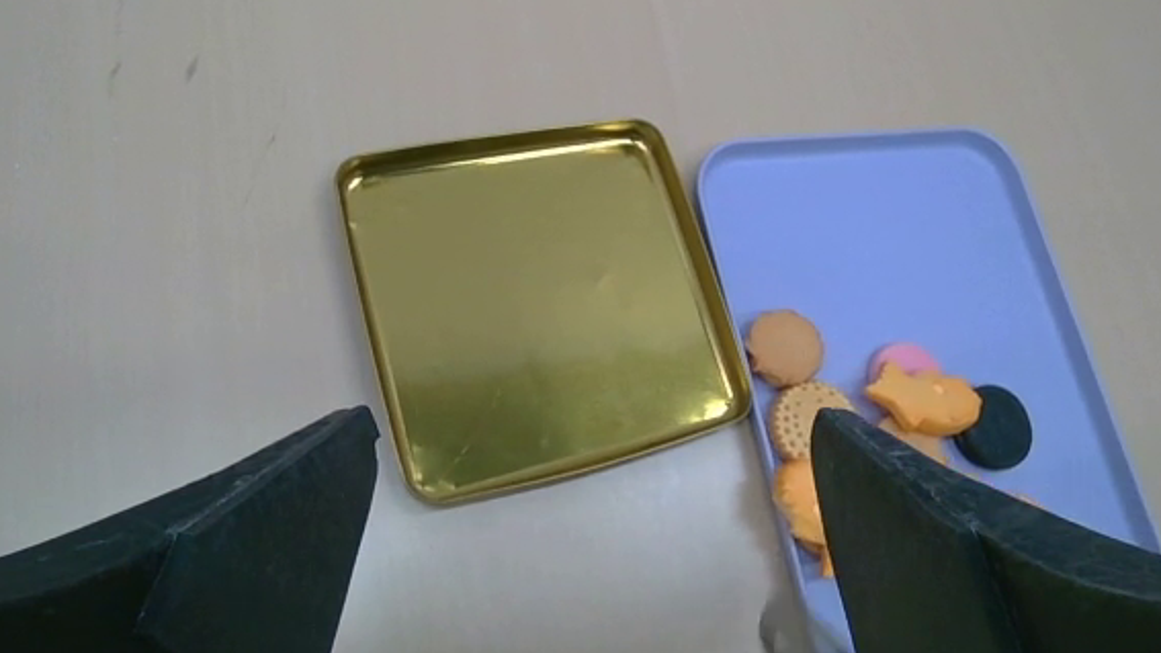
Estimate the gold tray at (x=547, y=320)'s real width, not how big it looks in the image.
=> 17.5 centimetres
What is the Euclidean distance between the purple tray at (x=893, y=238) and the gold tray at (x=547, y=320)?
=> 21.4 centimetres
